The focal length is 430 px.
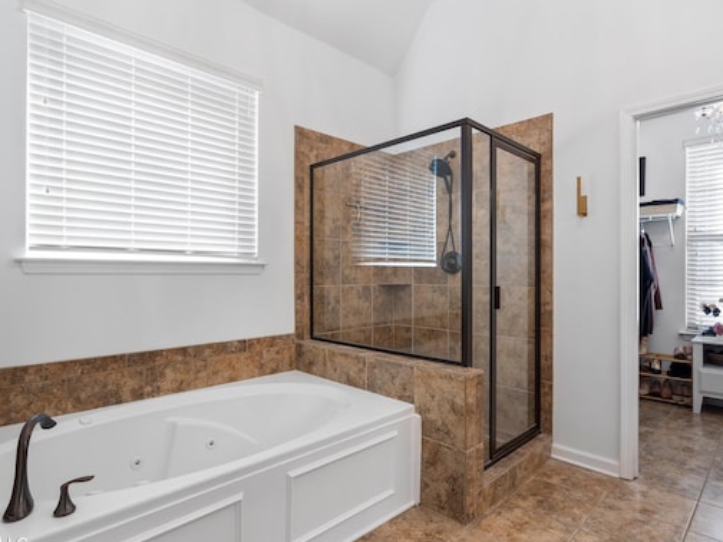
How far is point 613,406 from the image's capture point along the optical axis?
2517 millimetres

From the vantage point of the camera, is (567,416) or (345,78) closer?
(567,416)

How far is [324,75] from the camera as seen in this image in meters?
3.21

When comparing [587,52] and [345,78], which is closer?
[587,52]

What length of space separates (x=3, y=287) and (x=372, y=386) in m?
1.83

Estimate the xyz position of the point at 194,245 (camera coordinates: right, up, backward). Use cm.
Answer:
(-97, 15, -253)

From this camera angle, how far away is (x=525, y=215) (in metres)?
2.73

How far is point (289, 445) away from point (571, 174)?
7.42 ft

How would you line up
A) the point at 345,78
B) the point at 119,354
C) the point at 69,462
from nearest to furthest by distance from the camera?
the point at 69,462 < the point at 119,354 < the point at 345,78

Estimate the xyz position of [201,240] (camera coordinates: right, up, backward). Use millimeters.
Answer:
(-943, 183, -2554)

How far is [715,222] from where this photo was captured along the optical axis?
12.8 feet

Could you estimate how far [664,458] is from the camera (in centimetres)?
275

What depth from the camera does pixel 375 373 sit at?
8.10 ft

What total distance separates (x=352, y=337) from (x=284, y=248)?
760mm

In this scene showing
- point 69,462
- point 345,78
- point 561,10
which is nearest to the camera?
point 69,462

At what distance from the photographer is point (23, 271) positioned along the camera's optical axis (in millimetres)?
1956

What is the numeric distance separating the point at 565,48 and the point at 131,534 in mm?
3252

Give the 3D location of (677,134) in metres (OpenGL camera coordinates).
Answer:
(3.00, 1.30, -4.08)

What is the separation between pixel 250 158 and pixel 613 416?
8.86ft

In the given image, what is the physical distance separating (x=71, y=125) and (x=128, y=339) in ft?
3.56

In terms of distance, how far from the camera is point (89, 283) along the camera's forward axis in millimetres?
2128

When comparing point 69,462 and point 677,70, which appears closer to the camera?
point 69,462

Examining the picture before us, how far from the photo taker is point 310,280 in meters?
3.11
